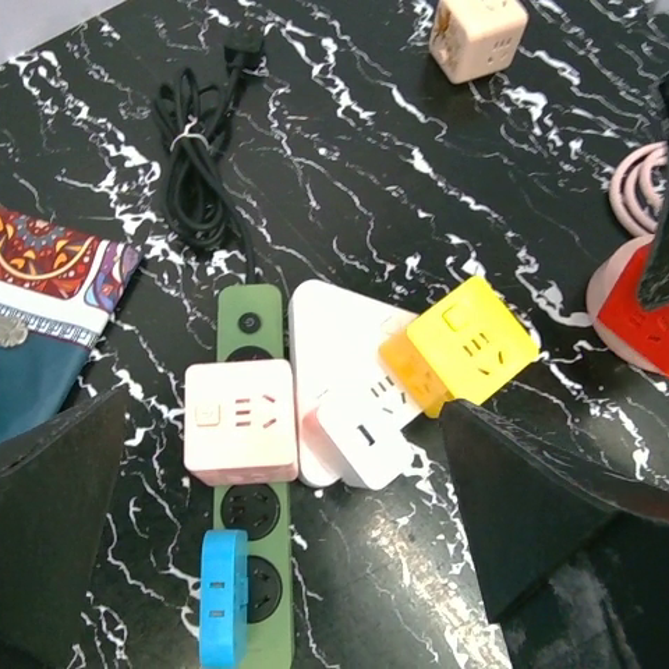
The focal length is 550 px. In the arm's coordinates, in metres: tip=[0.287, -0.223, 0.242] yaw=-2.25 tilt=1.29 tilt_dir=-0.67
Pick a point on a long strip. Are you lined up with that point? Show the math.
Long strip: pixel (257, 509)
Spot straight below the gripper: (298, 511)
Gap right in the image ≈ -0.025 m
Gap up in the image ≈ -0.003 m
Image right, in the arm's axes = (cos(yaw), sin(yaw)) = (cos(-2.25), sin(-2.25)) = (-0.628, -0.778)
Image up, in the arm's axes = (-sin(yaw), cos(yaw)) = (0.778, -0.628)
Move = gap right · image right + gap up · image up = -0.025 · (-0.628, -0.778) + (-0.003) · (0.778, -0.628) = (0.013, 0.021) m
Goal = tip + move = (0.287, -0.223) + (0.013, 0.021) = (0.300, -0.202) m
Length of the move = √(0.013² + 0.021²) = 0.025 m
Lined up (within 0.02 m)? 0.025 ≥ 0.02, so no
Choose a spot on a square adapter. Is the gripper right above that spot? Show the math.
Square adapter: pixel (243, 418)
Spot straight below the gripper: (298, 511)
Gap right in the image ≈ -0.029 m
Gap up in the image ≈ 0.037 m
Image right, in the arm's axes = (cos(yaw), sin(yaw)) = (cos(-2.25), sin(-2.25)) = (-0.628, -0.778)
Image up, in the arm's axes = (-sin(yaw), cos(yaw)) = (0.778, -0.628)
Move = gap right · image right + gap up · image up = -0.029 · (-0.628, -0.778) + 0.037 · (0.778, -0.628) = (0.047, -0.001) m
Goal = tip + move = (0.287, -0.223) + (0.047, -0.001) = (0.334, -0.224) m
Length of the move = √(0.047² + (-0.001)²) = 0.047 m
Lined up (within 0.02 m)? 0.047 ≥ 0.02, so no
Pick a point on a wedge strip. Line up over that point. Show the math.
Wedge strip: pixel (333, 328)
Spot straight below the gripper: (298, 511)
Gap right in the image ≈ 0.024 m
Gap up in the image ≈ 0.111 m
Image right, in the arm's axes = (cos(yaw), sin(yaw)) = (cos(-2.25), sin(-2.25)) = (-0.628, -0.778)
Image up, in the arm's axes = (-sin(yaw), cos(yaw)) = (0.778, -0.628)
Move = gap right · image right + gap up · image up = 0.024 · (-0.628, -0.778) + 0.111 · (0.778, -0.628) = (0.071, -0.088) m
Goal = tip + move = (0.287, -0.223) + (0.071, -0.088) = (0.358, -0.311) m
Length of the move = √(0.071² + (-0.088)²) = 0.113 m
Lined up already (within 0.02 m)? 0.113 ≥ 0.02, so no
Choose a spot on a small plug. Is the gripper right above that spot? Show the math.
Small plug: pixel (222, 600)
Spot straight below the gripper: (298, 511)
Gap right in the image ≈ -0.035 m
Gap up in the image ≈ -0.052 m
Image right, in the arm's axes = (cos(yaw), sin(yaw)) = (cos(-2.25), sin(-2.25)) = (-0.628, -0.778)
Image up, in the arm's axes = (-sin(yaw), cos(yaw)) = (0.778, -0.628)
Move = gap right · image right + gap up · image up = -0.035 · (-0.628, -0.778) + (-0.052) · (0.778, -0.628) = (-0.018, 0.060) m
Goal = tip + move = (0.287, -0.223) + (-0.018, 0.060) = (0.269, -0.163) m
Length of the move = √((-0.018)² + 0.060²) = 0.063 m
Lined up (within 0.02 m)? 0.063 ≥ 0.02, so no
